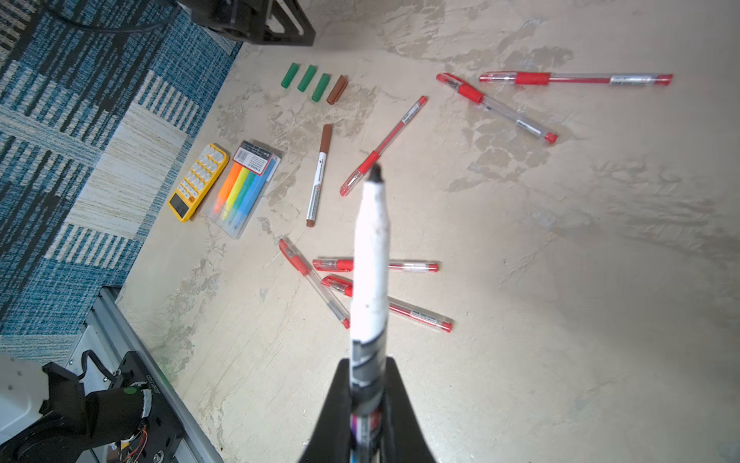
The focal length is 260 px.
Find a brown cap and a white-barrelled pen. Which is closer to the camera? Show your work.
Brown cap: pixel (340, 85), depth ≈ 39.3 cm
White-barrelled pen: pixel (368, 309), depth ≈ 6.9 cm
Depths: 6.9 < 39.3
Closer: white-barrelled pen
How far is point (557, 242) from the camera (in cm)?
22.2
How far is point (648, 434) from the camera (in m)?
0.170
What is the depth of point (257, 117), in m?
0.484
